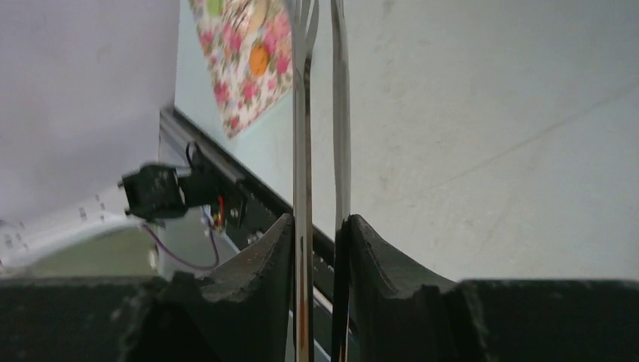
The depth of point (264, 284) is 0.08 m.
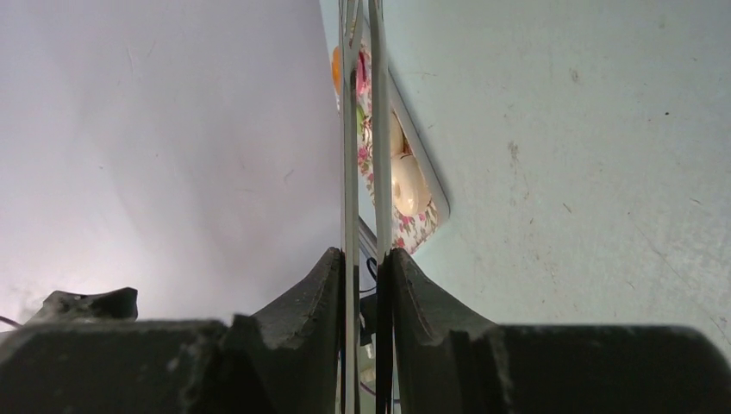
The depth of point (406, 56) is 0.38 m.
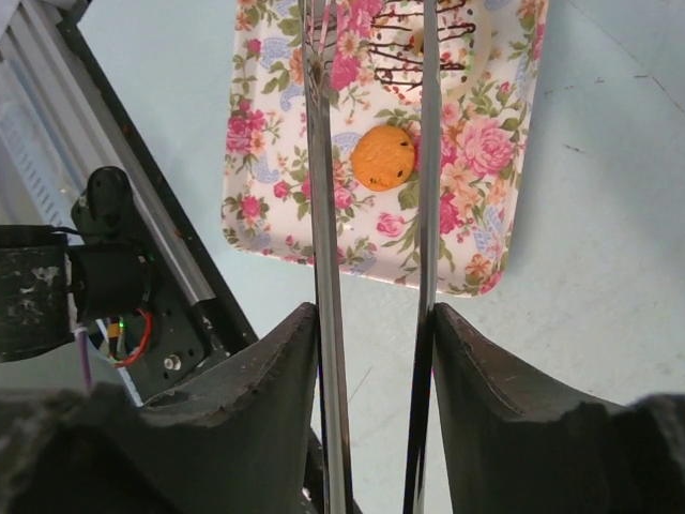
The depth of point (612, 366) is 0.25 m.
